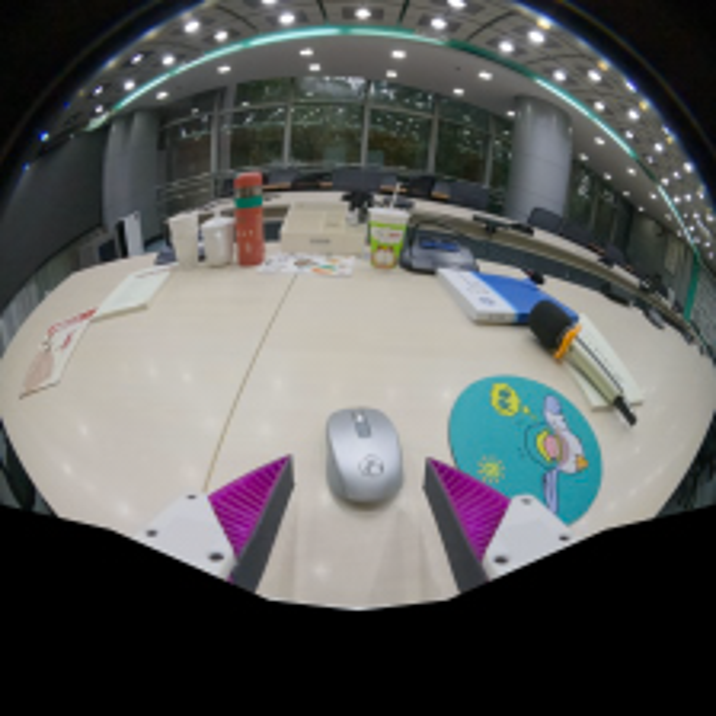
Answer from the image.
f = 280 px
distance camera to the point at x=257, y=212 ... 53.6 cm
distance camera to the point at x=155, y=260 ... 65.3 cm
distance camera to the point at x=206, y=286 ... 50.8 cm
